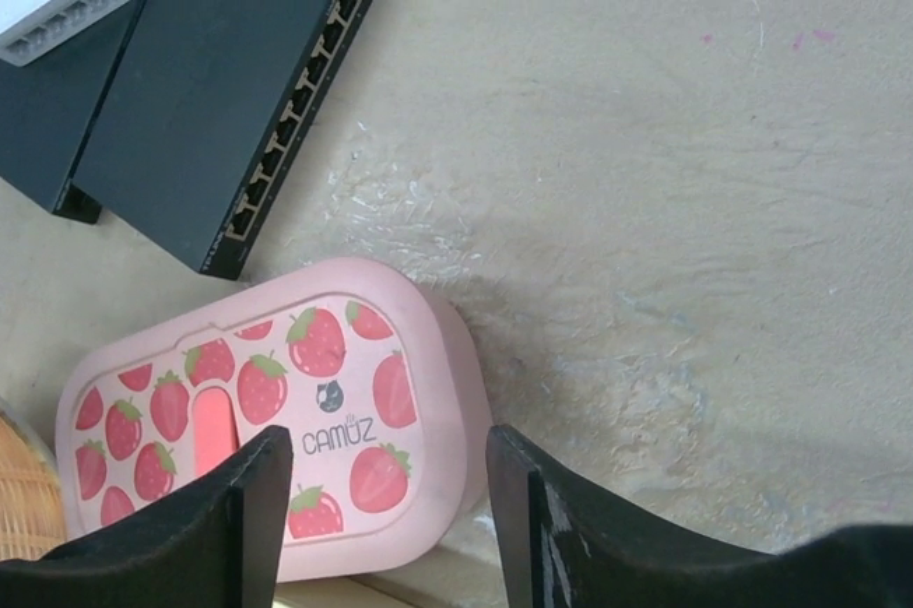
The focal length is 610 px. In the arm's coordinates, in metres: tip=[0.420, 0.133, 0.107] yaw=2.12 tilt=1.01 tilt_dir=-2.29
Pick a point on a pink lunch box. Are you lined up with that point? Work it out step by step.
Pink lunch box: pixel (334, 350)
Going straight down, the gripper lands at: (445, 445)
Error right in the picture ~ -0.038 m
Error up in the picture ~ 0.030 m
Picture right, in the arm's axes = (cos(yaw), sin(yaw)) = (cos(2.12), sin(2.12)) = (-0.522, 0.853)
Picture up, in the arm's axes = (-sin(yaw), cos(yaw)) = (-0.853, -0.522)
Move = error right * picture right + error up * picture up = -0.038 * (-0.522, 0.853) + 0.030 * (-0.853, -0.522) = (-0.006, -0.048) m
Goal = tip + move = (0.420, 0.133) + (-0.006, -0.048) = (0.414, 0.085) m
Length of the move = sqrt((-0.006)**2 + (-0.048)**2) = 0.048 m
Lined up (within 0.02 m)? 0.048 >= 0.02, so no
